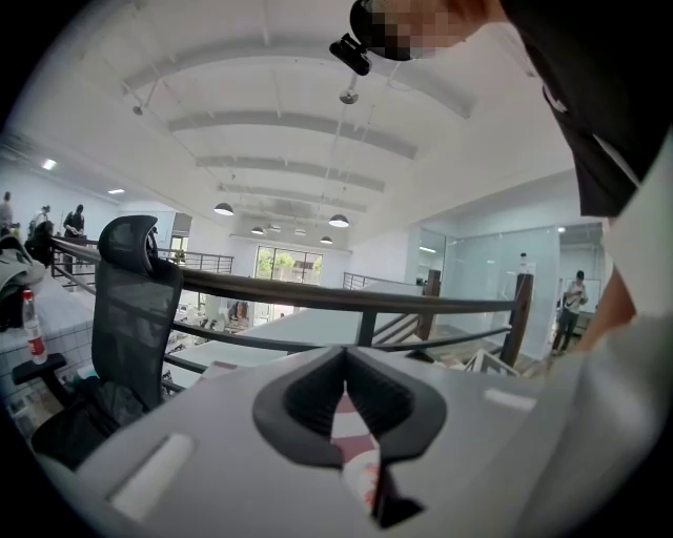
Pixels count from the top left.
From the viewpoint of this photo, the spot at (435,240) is 365.8 cm away.
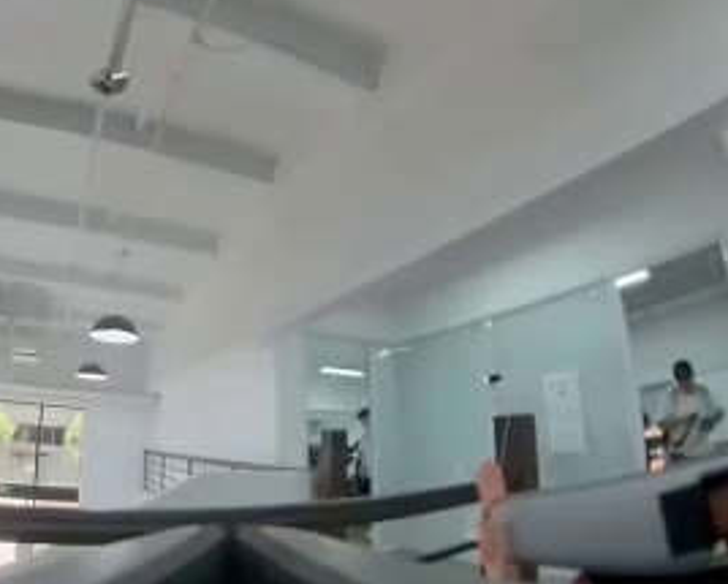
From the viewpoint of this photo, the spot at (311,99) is 305.9 cm away.
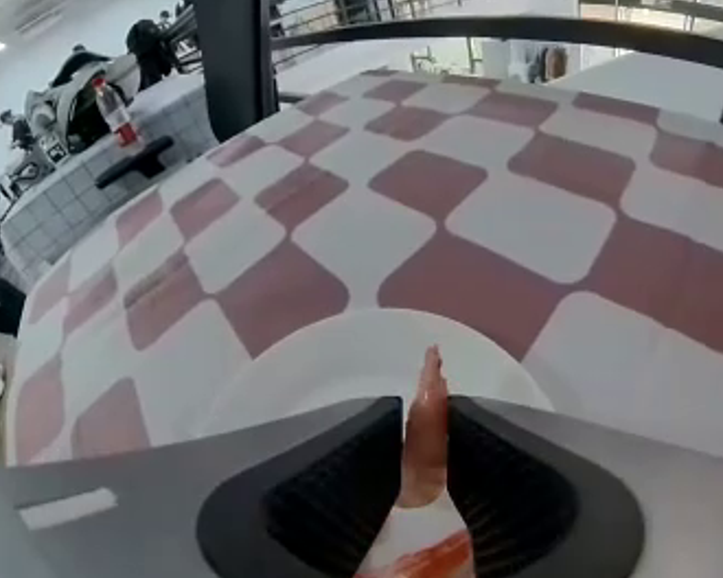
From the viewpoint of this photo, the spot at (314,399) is 15.0 cm away.
